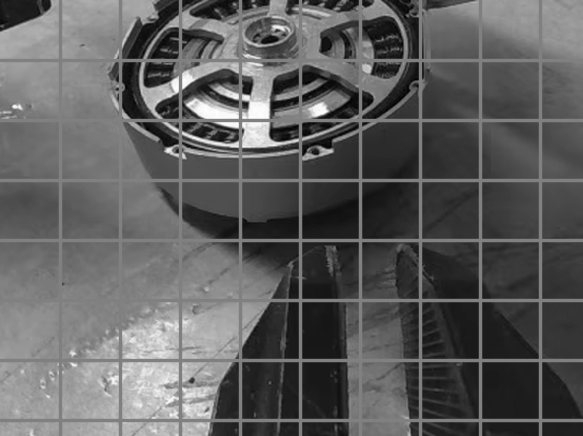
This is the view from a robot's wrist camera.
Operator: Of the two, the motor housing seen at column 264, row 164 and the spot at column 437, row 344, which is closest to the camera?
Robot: The spot at column 437, row 344 sits closer.
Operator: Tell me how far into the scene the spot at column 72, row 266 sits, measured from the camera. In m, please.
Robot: Approximately 0.160 metres.
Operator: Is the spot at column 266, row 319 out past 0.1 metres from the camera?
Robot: No.
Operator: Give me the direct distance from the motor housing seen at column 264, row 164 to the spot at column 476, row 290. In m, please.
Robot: Just about 0.069 metres.
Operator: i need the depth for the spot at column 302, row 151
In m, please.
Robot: I'd estimate 0.137 metres.
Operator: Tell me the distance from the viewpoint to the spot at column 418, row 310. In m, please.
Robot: 0.085 metres.
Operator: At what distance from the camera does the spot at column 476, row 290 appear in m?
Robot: The camera is 0.080 metres from the spot at column 476, row 290.
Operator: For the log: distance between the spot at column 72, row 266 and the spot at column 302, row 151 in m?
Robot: The distance is about 0.074 metres.
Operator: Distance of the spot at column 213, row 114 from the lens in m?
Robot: I'd say 0.149 metres.
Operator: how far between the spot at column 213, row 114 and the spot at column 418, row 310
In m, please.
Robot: I'd say 0.086 metres.
